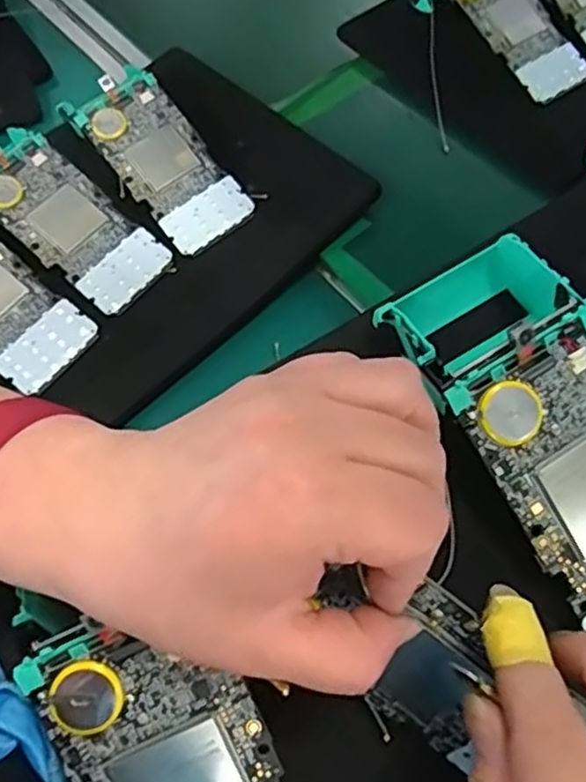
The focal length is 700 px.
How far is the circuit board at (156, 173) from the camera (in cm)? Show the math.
Edges: (101, 93), (218, 238)
True size ≈ 13.9 cm
Apparent size = √((218 - 101)² + (238 - 93)²) = 186 px
Depth = focal length · true size / apparent size = 700 · 13.9 / 186 = 52.3 cm
